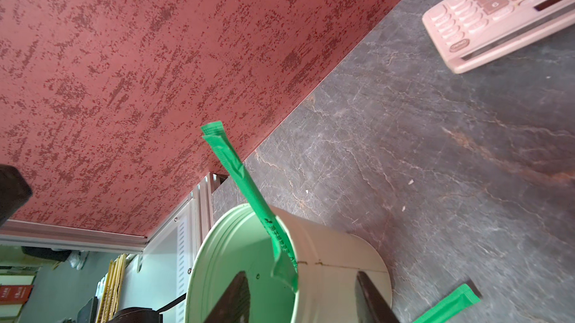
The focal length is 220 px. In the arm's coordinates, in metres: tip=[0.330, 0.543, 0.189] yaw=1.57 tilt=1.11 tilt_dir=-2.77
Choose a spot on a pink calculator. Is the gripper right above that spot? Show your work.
Pink calculator: pixel (511, 8)
Where the gripper would land: (405, 294)
Gap right in the picture ≈ 0.162 m
Gap up in the picture ≈ 0.233 m
Picture right, in the arm's axes = (cos(yaw), sin(yaw)) = (cos(1.57), sin(1.57)) = (0.001, 1.000)
Picture up, in the arm's axes = (-sin(yaw), cos(yaw)) = (-1.000, 0.001)
Move = gap right × picture right + gap up × picture up = 0.162 × (0.001, 1.000) + 0.233 × (-1.000, 0.001) = (-0.233, 0.162) m
Target = tip + move = (0.330, 0.543) + (-0.233, 0.162) = (0.097, 0.705) m
Length of the move = √((-0.233)² + 0.162²) = 0.284 m
Lined up (within 0.02 m)? 0.284 ≥ 0.02, so no
